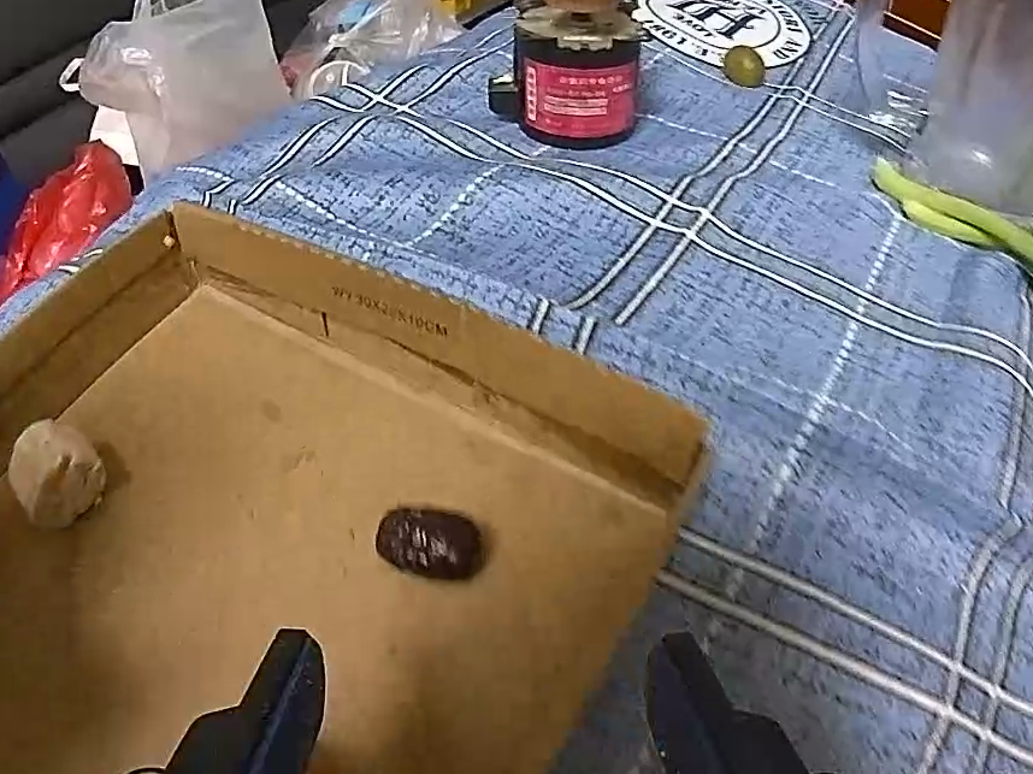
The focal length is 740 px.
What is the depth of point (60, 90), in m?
0.764
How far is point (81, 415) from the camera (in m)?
0.230
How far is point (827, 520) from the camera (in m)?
0.198
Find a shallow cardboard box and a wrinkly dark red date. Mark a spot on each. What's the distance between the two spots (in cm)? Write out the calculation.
Shallow cardboard box: at (267, 391), depth: about 23.1 cm
Wrinkly dark red date: at (435, 544), depth: about 18.0 cm
Offset across the image: about 7.1 cm
Depth offset = 23.1 - 18.0 = 5.1 cm
Straight-line distance = sqrt(offset across the image^2 + depth offset^2) = sqrt(7.1^2 + 5.1^2) = 8.7 cm
